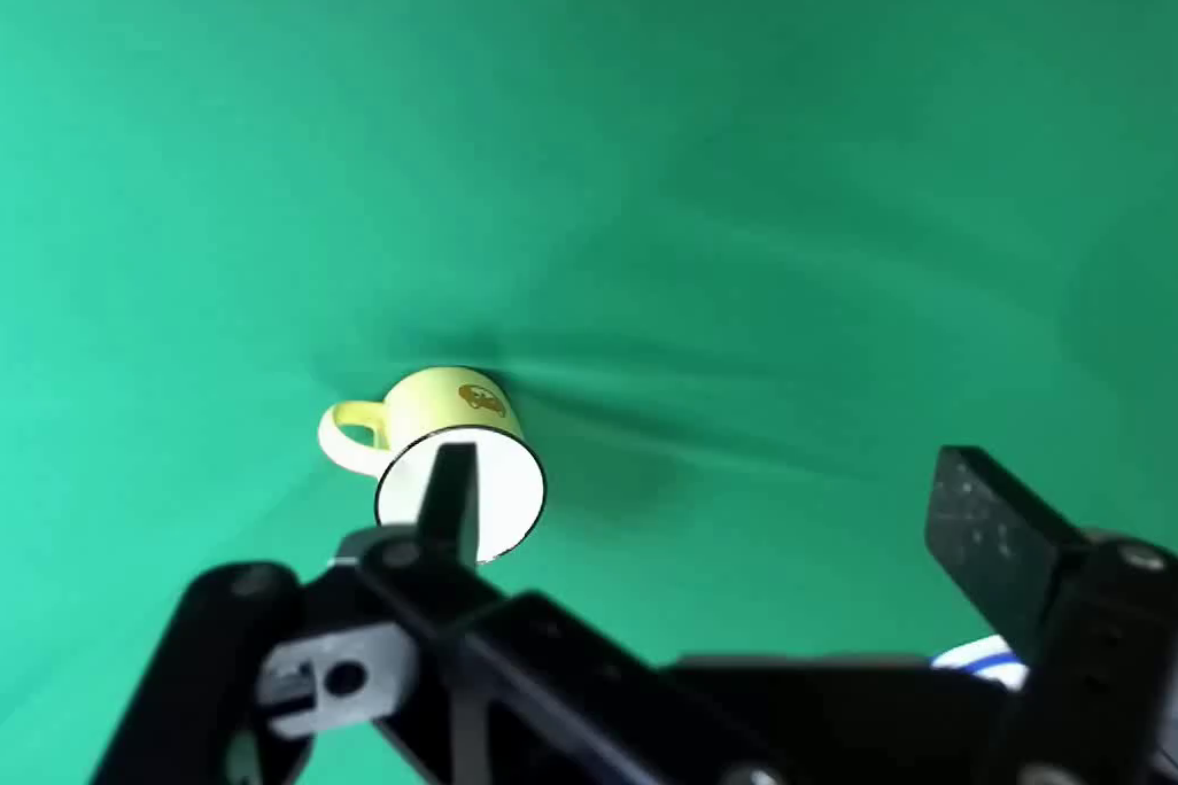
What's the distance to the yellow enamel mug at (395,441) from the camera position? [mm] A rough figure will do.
Somewhere near 453 mm.
